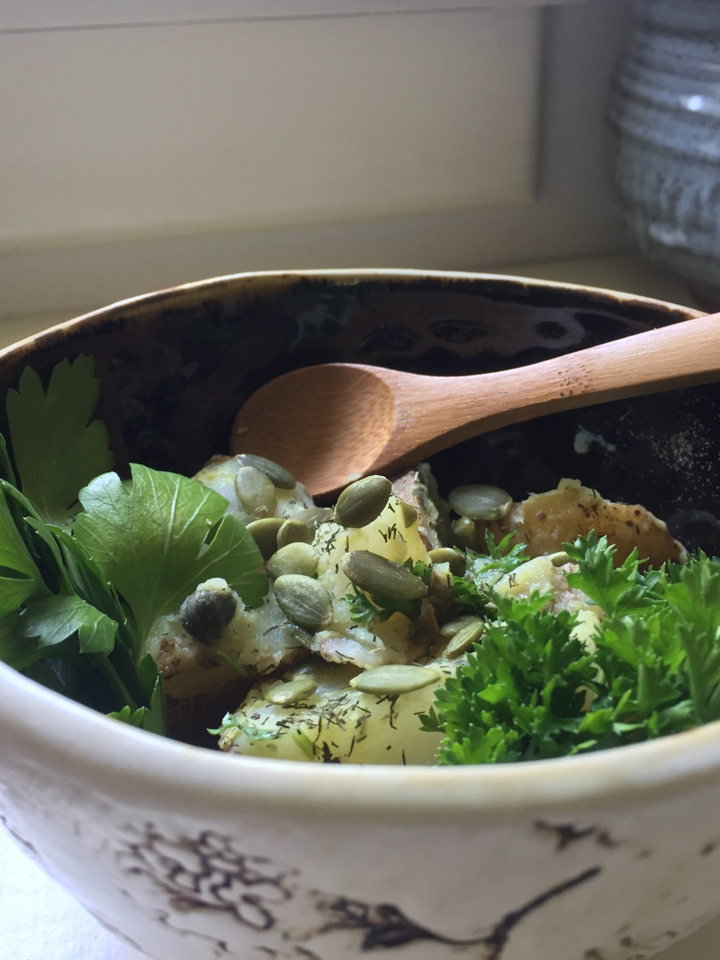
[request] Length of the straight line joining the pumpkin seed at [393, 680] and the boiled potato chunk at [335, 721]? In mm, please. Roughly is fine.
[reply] ~10 mm.
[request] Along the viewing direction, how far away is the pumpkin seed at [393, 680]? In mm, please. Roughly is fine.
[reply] ~195 mm.
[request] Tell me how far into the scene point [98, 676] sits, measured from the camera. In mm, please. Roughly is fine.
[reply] ~203 mm.
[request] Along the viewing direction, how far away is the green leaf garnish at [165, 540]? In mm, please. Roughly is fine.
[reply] ~221 mm.
